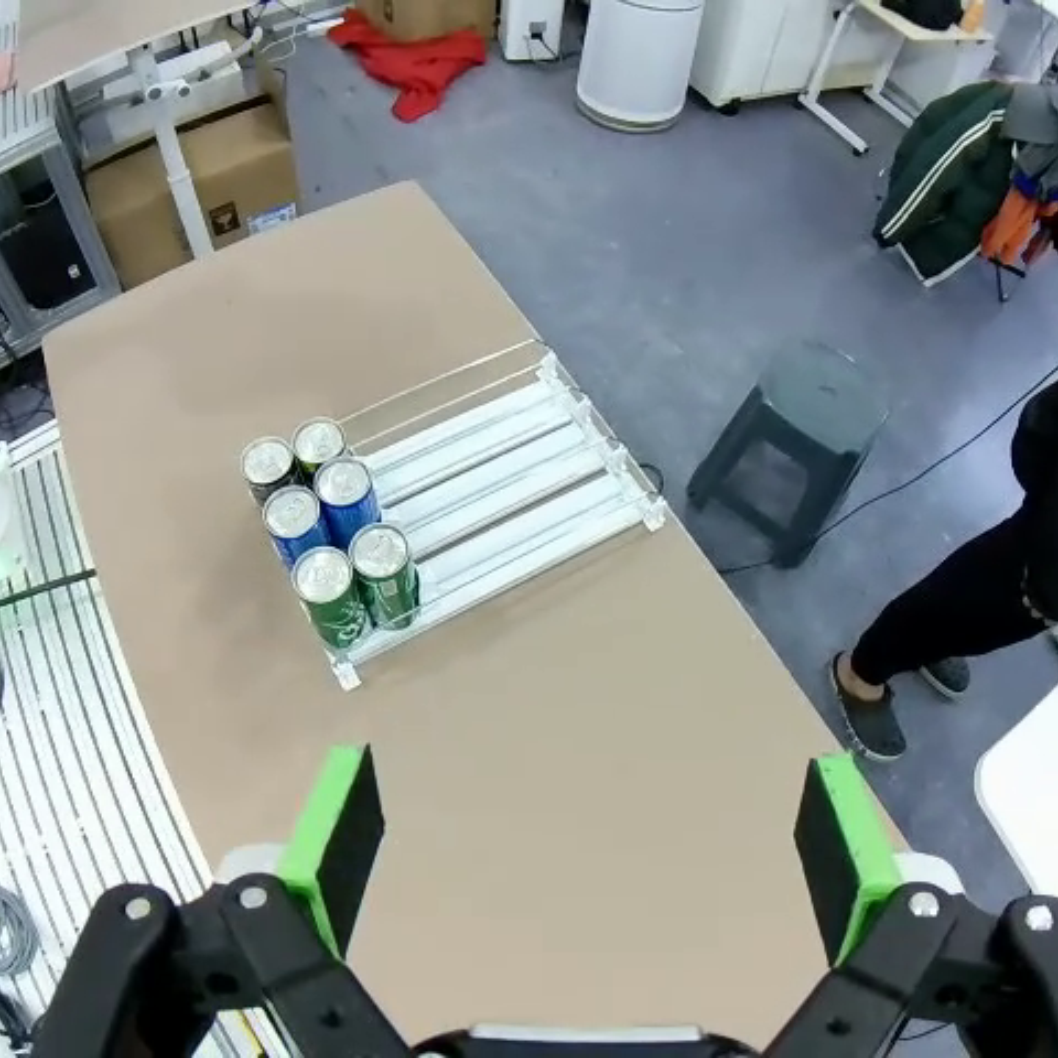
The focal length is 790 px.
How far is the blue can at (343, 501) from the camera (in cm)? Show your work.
Physical size ≈ 4.9 cm
Edges: (321, 509), (374, 491)
Size in the image = √((374 − 321)² + (509 − 491)²) = 56 px
Distance = focal length × physical size / size in the image = 790 × 4.9 / 56 = 69.1 cm
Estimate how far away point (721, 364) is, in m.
2.116
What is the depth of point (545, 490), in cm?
85.8
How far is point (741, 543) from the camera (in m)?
1.876
